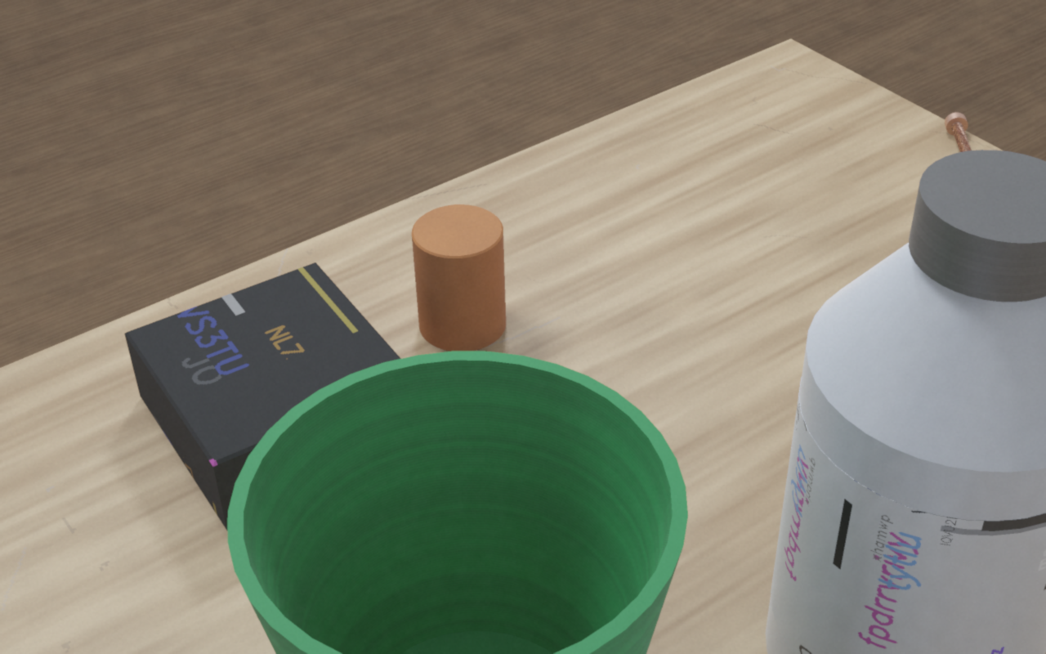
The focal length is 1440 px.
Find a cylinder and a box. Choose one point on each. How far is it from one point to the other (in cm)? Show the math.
Cylinder: pixel (459, 277), depth: about 41.1 cm
Box: pixel (247, 368), depth: about 38.6 cm
Offset across the image: about 6.2 cm
Depth offset = 41.1 - 38.6 = 2.5 cm
Total distance = sqrt(offset across the image^2 + depth offset^2) = sqrt(6.2^2 + 2.5^2) = 6.7 cm
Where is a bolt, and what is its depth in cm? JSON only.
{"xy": [958, 130], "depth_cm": 51.0}
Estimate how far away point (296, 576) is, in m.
0.298
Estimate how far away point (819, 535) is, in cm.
29.6
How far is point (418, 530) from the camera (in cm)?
32.6
